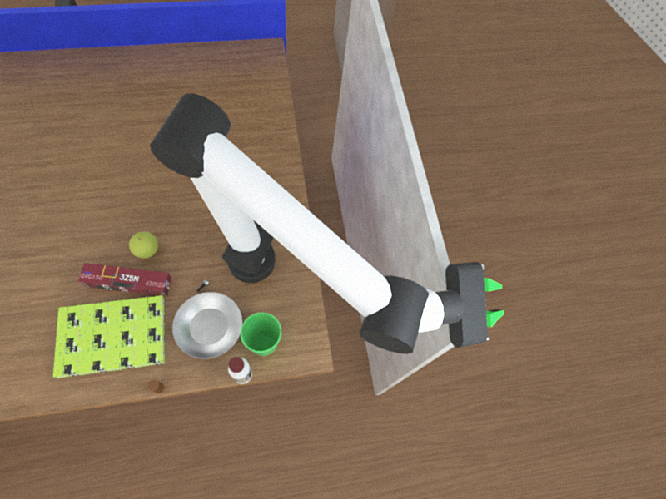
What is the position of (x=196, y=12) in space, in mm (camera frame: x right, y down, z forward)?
(-387, -673, 1309)

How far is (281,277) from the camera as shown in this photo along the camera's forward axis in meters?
1.118

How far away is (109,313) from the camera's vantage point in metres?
1.033

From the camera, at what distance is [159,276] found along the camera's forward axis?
1.057m

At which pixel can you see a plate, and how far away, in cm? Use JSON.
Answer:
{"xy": [207, 325], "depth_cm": 105.3}

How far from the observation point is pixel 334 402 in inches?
66.30

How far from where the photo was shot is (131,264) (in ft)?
3.612

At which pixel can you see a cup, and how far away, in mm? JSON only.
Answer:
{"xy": [260, 333], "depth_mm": 1055}

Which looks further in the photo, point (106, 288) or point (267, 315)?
point (106, 288)

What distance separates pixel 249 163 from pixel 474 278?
418mm

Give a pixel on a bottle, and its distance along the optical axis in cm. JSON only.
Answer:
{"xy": [240, 370], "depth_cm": 90.0}

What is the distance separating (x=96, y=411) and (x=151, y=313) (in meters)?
0.823

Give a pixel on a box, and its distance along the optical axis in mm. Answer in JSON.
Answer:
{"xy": [125, 279], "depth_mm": 1048}

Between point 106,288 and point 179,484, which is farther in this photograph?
point 179,484

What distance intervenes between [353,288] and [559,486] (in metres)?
1.445

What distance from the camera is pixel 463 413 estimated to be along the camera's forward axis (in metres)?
1.704

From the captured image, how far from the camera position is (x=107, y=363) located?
991mm

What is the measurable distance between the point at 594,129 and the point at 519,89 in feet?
1.385

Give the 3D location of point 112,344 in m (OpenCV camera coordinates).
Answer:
(-0.482, 0.208, 1.007)

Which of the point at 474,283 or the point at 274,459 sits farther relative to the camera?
the point at 274,459

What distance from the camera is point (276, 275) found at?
1118mm
